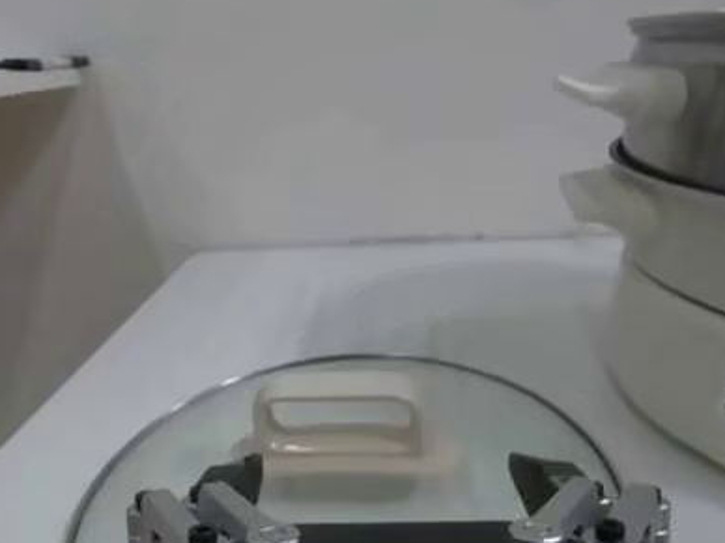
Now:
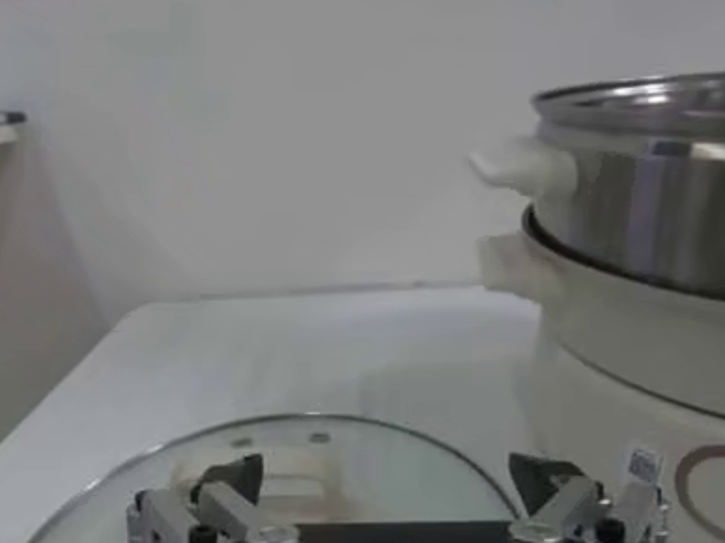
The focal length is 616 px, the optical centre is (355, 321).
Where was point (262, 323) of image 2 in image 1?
[321, 271]
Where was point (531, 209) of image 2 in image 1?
[620, 142]
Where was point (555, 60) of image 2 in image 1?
out of view
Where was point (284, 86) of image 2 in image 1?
[348, 28]
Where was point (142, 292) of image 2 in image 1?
[199, 241]
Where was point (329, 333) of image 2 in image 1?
[390, 281]
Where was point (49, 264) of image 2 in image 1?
[109, 211]
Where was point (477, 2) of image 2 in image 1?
out of view
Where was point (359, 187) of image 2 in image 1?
[421, 135]
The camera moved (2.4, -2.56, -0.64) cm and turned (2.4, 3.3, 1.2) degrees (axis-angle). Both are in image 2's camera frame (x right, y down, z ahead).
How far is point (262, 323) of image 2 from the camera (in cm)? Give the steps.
Same point in image 1: (321, 271)
Lens distortion: small
Corrected for the turn = (321, 271) rotated by (-2.4, -3.3, -1.2) degrees = (285, 298)
Shift in y = 298 − 323 = -25 px
Pixels from centre = 298 − 321 = -23 px
Depth = (focal length × move down − pixels from centre × move ahead) / shift = (616 × (-2.56) − (-23) × (-0.64)) / (-25) = (-1576.96 − 14.72) / (-25) = -1591.68 / (-25) = 63.7 cm
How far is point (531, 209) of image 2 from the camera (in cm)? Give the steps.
Same point in image 1: (620, 142)
Lens distortion: small
Corrected for the turn = (620, 142) rotated by (-2.4, -3.3, -1.2) degrees = (573, 168)
Shift in x = 573 − 531 = 42 px
Pixels from centre = 573 − 355 = 218 px
Depth = (focal length × move right − pixels from centre × move ahead) / shift = (616 × 2.4 − 218 × (-0.64)) / 42 = (1478.4 − (-139.52)) / 42 = 1617.92 / 42 = 38.5 cm
